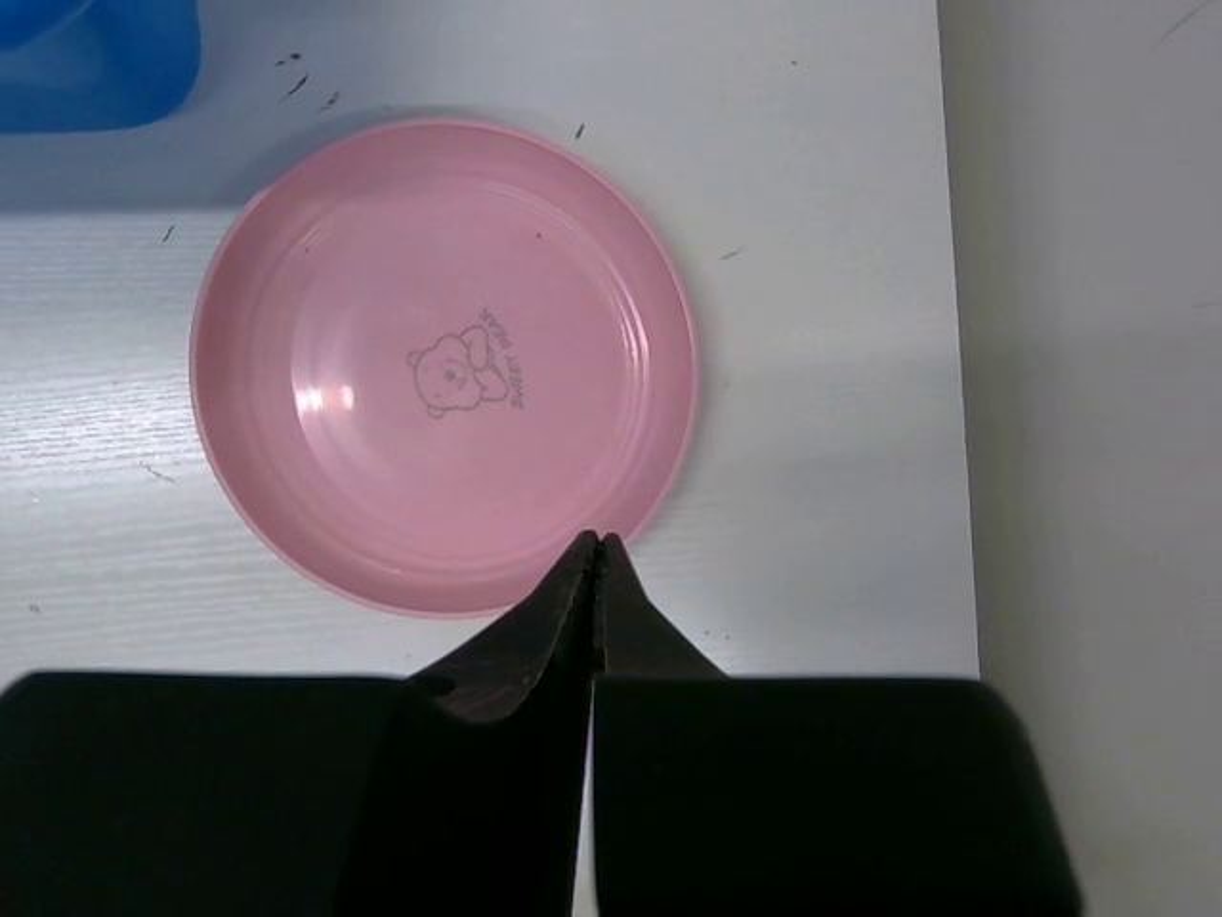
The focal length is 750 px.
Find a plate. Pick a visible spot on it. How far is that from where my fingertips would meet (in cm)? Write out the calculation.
Where the fingertips would meet: at (598, 549), depth ~ 14.9 cm
Plate: at (443, 342), depth ~ 32.0 cm
Forward = object depth - fingertip depth = 32.0 - 14.9 = 17.1 cm
Right of the fingertips ~ -7.3 cm
Down from the fingertips ~ -6.6 cm
Straight-line distance = sqrt(forward**2 + right**2 + down**2) = sqrt(17.1**2 + (-7.3)**2 + (-6.6)**2) = 19.7 cm
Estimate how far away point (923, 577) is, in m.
0.367
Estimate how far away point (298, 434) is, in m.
0.311
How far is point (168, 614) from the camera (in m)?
0.306
